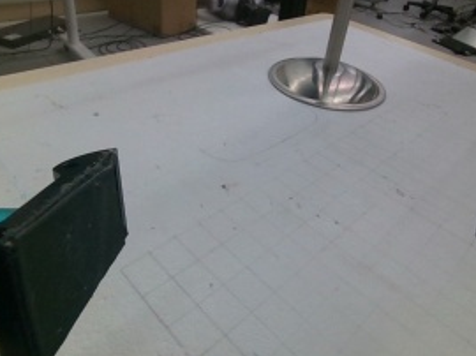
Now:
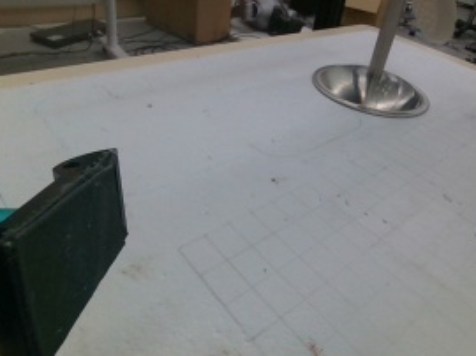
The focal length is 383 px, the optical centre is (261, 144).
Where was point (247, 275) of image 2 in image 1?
[192, 292]
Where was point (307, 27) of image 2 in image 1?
[275, 15]
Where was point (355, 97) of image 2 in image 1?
[312, 92]
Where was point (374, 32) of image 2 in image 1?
[331, 21]
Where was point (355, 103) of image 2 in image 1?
[311, 98]
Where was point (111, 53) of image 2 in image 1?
[73, 51]
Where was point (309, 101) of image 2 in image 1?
[265, 98]
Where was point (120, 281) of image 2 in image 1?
hidden
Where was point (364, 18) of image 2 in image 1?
[332, 3]
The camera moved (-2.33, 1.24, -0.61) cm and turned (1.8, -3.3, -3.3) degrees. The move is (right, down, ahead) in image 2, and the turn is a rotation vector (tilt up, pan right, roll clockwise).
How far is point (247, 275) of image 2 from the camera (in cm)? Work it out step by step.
Same point in image 1: (192, 292)
Lens distortion: small
Without the rotation = (192, 292) rotated by (-1.8, 3.3, 3.3) degrees = (205, 301)
Parallax in x = 205 − 247 = -42 px
Pixels from centre = 205 − 261 = -56 px
Depth = (focal length × move right − pixels from centre × move ahead) ÷ parallax = (383 × (-2.33) − (-56) × (-0.61)) ÷ (-42) = (-892.39 − 34.16) ÷ (-42) = -926.55 ÷ (-42) = 22.1 cm
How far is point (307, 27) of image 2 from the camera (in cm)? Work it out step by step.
Same point in image 1: (275, 15)
Lens distortion: small
Without the rotation = (275, 15) rotated by (-1.8, 3.3, 3.3) degrees = (304, 29)
Parallax in x = 304 − 307 = -3 px, too small to triangulate
Estimated depth ≈ 250.3 cm
